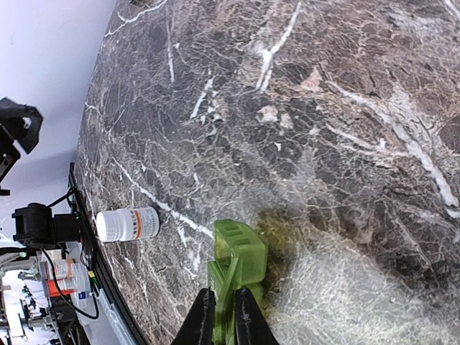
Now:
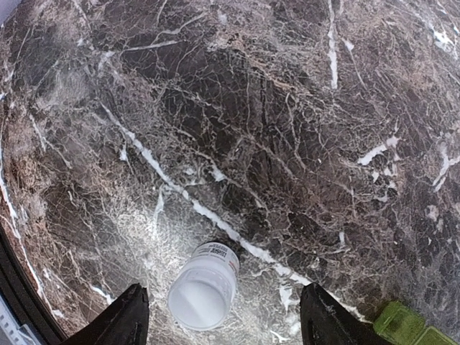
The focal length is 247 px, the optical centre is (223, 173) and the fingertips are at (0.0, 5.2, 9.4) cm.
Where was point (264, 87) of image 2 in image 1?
[149, 108]
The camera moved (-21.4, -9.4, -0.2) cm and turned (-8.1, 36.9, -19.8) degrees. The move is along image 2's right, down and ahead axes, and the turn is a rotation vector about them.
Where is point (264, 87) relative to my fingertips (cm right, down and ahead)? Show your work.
Match in image 1: (149, 108)
Lens distortion: small
With the camera's turn undone = (149, 108) rotated by (8.1, -36.9, 19.8) degrees = (-60, -57)
Disparity in x = -60 − 264 = -324 px
Pixels from centre = -60 − 223 = -283 px
Depth = (focal length × move right − pixels from centre × move ahead) / disparity = (247 × (-21.4) − (-283) × (-0.2)) / (-324) = (-5285.8 − 56.6) / (-324) = -5342.4 / (-324) = 16.5 cm
Right of the camera ≈ 2.9 cm
Down from the camera ≈ -6.0 cm
From the fingertips = (right, down, depth) − fingertips = (2.9, -6.0, 16.5) − (0.0, 5.2, 9.4) = (2.9, -11.2, 7.1) cm
Between the fingers? no
